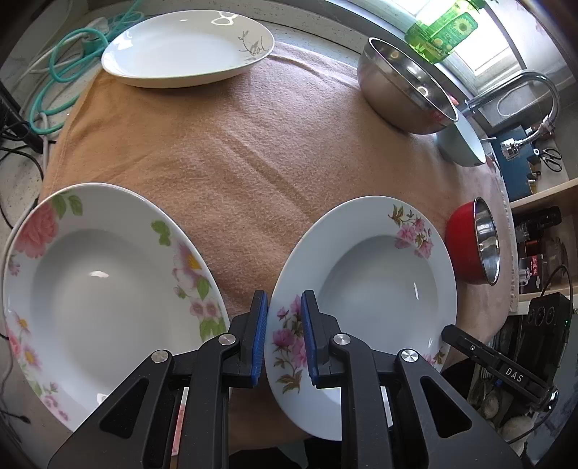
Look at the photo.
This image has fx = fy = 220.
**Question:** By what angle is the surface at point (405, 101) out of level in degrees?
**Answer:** ~78°

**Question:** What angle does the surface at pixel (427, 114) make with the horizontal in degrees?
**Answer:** ~84°

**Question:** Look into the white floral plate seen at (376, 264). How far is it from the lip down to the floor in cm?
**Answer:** ~2 centimetres

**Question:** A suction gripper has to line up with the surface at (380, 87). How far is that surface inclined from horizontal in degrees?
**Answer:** ~72°

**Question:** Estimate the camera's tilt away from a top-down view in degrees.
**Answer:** ~23°

